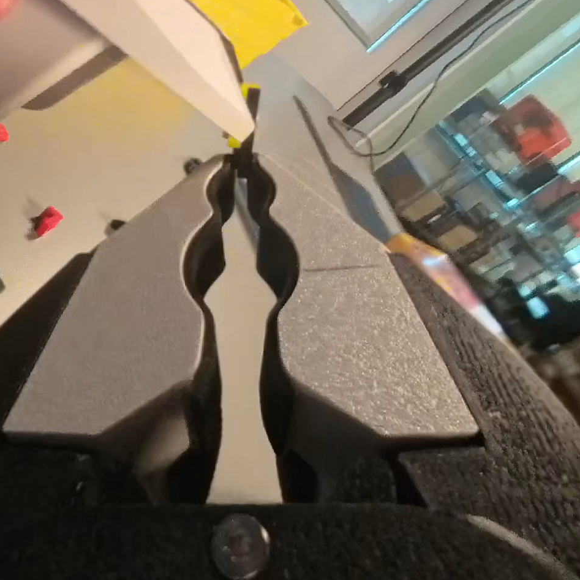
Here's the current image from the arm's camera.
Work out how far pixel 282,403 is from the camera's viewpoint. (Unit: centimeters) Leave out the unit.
8

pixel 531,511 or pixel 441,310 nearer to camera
pixel 531,511

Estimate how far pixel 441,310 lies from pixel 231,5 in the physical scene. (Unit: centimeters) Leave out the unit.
37

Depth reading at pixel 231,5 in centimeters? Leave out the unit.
37

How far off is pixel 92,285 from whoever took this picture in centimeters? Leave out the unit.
9

